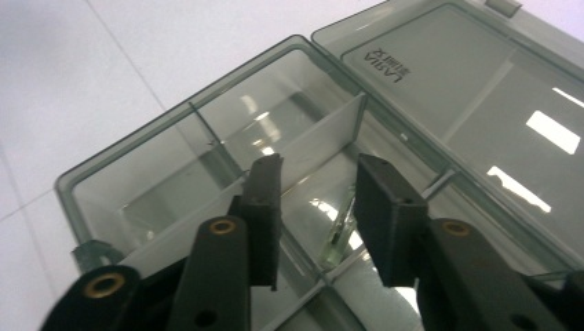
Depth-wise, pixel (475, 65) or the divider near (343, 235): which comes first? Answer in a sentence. The divider near (343, 235) is closest.
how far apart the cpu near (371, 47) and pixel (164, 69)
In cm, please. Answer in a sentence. I don't see any cpu in this image.
